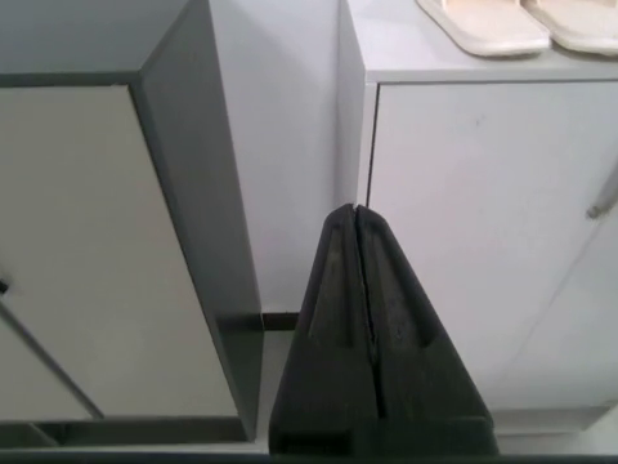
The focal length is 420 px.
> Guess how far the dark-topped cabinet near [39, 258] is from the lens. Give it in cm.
36.9 cm
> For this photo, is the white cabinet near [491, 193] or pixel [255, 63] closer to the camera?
the white cabinet near [491, 193]
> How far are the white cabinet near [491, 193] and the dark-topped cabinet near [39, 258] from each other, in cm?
37.6 cm
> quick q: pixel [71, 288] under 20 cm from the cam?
no
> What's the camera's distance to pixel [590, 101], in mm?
253 mm
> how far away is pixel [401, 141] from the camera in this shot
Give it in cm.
27.3 cm
